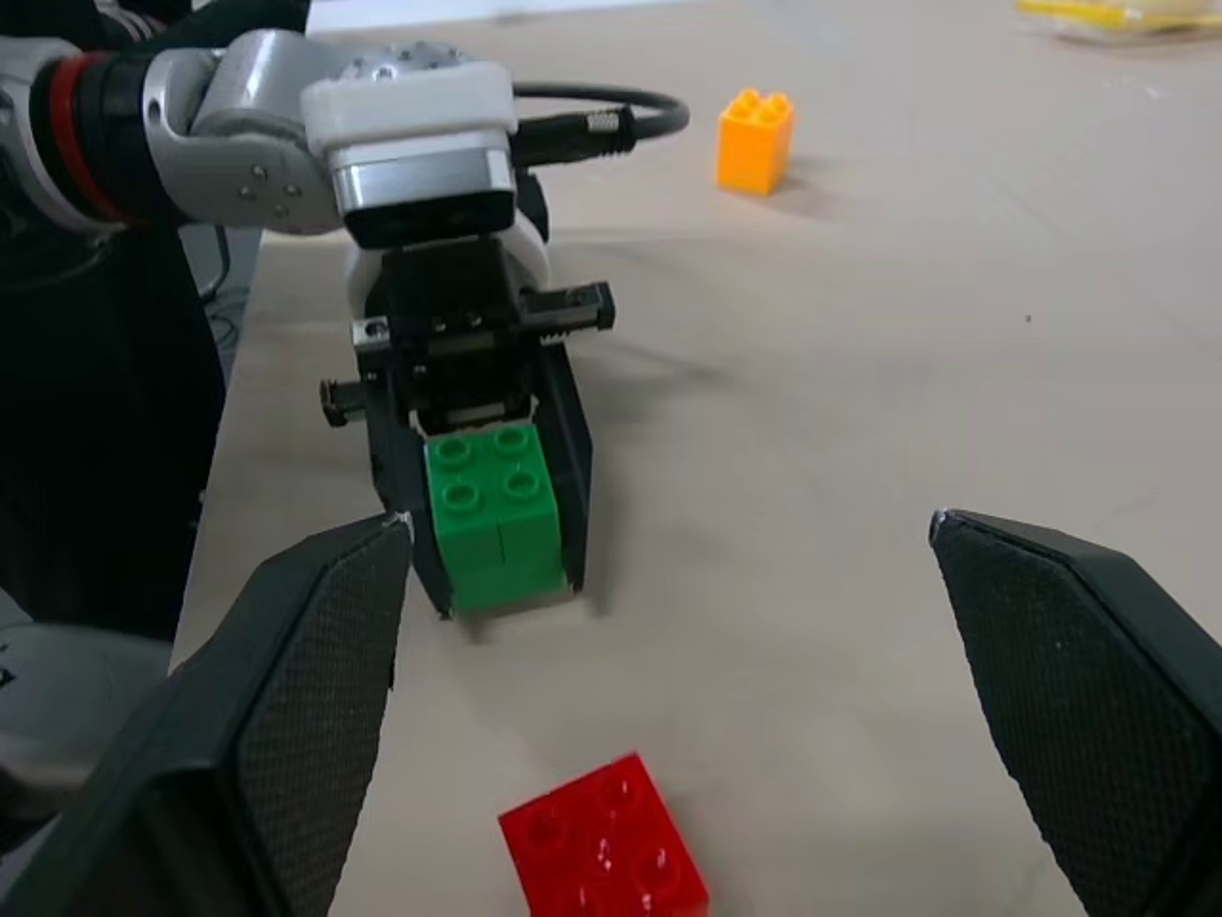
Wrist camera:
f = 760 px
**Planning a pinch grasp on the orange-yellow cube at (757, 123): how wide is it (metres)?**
0.037 metres.

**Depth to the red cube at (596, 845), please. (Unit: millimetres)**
138 millimetres.

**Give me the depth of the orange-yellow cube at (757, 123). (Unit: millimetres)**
367 millimetres.

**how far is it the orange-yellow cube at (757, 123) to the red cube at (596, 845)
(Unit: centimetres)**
33.7 centimetres.

